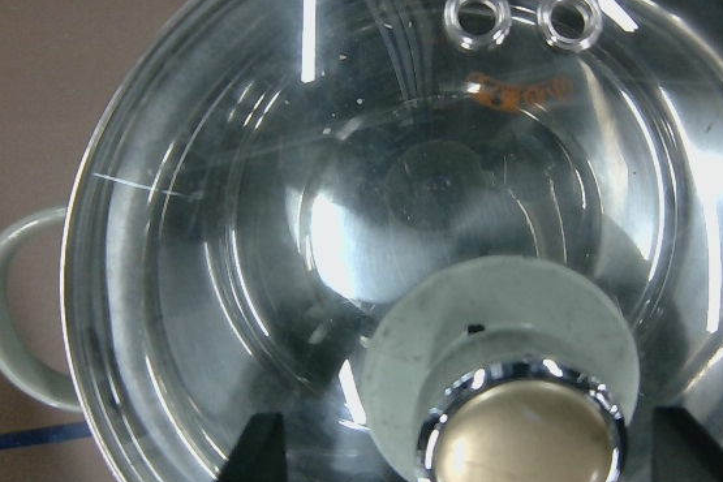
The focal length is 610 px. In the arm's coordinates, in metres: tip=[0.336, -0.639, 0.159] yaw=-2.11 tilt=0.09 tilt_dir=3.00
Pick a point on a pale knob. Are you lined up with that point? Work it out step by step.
Pale knob: pixel (521, 453)
Where the gripper would land: (464, 422)
Offset right in the image ≈ 0.008 m
Offset up in the image ≈ 0.013 m, after correcting for the viewing angle (in raw pixels, the point is below the landing spot)
Image right, in the arm's axes = (cos(yaw), sin(yaw)) = (cos(-2.11), sin(-2.11)) = (-0.513, -0.858)
Image up, in the arm's axes = (-sin(yaw), cos(yaw)) = (0.858, -0.513)
Move = offset right × image right + offset up × image up = 0.008 × (-0.513, -0.858) + 0.013 × (0.858, -0.513) = (0.007, -0.014) m
Goal = tip + move = (0.336, -0.639) + (0.007, -0.014) = (0.343, -0.653) m
Distance to move = √(0.007² + (-0.014)²) = 0.016 m
Lined up (within 0.02 m)? 0.016 < 0.02, so yes
